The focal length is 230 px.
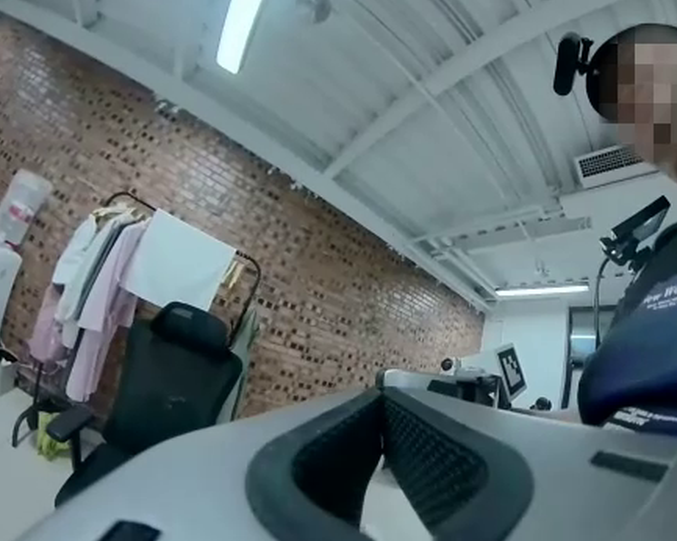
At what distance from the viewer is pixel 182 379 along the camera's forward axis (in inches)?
34.38

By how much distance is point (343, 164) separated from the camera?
212.3 centimetres

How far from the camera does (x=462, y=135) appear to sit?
136.1 centimetres

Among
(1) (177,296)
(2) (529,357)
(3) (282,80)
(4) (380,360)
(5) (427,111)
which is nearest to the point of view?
(1) (177,296)

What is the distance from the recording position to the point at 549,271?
2.483 meters

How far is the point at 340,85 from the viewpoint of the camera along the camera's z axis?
5.143 ft

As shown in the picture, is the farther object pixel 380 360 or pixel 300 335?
pixel 380 360

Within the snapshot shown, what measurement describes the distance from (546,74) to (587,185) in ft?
2.626

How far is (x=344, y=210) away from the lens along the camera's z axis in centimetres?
240.4

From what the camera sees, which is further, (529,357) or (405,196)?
(529,357)

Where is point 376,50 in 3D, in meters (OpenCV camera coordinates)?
(0.191, -1.468, 1.222)

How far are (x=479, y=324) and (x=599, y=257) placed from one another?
2.201m

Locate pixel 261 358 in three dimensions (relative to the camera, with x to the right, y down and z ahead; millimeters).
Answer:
(-633, 710, 1853)

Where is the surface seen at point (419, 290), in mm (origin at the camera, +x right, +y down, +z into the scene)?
(1030, 254, 2877)

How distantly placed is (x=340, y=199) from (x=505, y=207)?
1705mm

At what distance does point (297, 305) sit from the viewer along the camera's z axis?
2.063 meters

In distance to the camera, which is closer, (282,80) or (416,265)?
(282,80)

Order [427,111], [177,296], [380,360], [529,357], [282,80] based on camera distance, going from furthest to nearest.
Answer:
[529,357] > [380,360] > [282,80] > [427,111] > [177,296]

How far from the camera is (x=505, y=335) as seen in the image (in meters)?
3.271

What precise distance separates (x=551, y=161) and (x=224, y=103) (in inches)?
112.60

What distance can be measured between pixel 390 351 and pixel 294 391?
1.129 m

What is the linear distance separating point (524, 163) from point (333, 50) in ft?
5.632

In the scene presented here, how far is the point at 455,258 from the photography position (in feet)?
9.088
